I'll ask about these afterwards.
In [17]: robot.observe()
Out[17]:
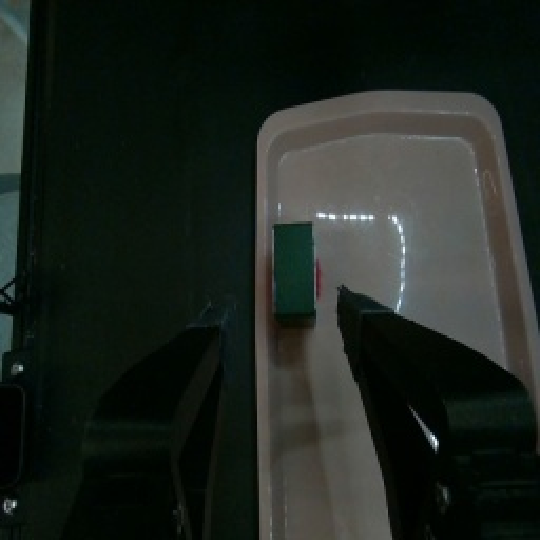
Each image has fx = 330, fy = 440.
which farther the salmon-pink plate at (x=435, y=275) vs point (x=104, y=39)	Point (x=104, y=39)
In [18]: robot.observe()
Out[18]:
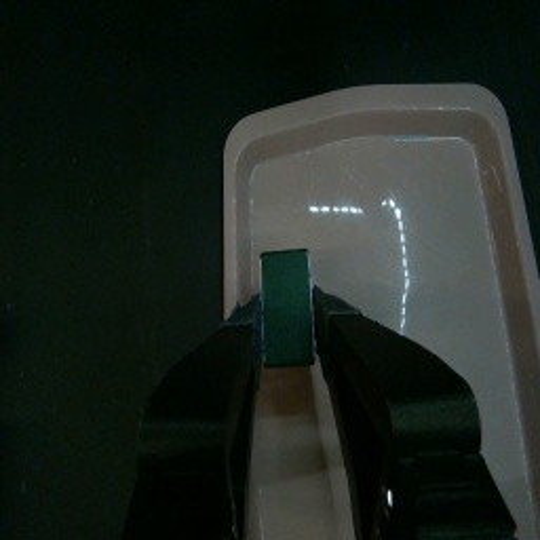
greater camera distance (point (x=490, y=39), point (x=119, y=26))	Point (x=119, y=26)
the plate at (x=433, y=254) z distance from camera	168 mm
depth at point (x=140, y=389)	170 mm
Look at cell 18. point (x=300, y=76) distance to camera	198 mm
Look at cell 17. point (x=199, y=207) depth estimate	217 mm
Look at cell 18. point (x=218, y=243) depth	182 mm
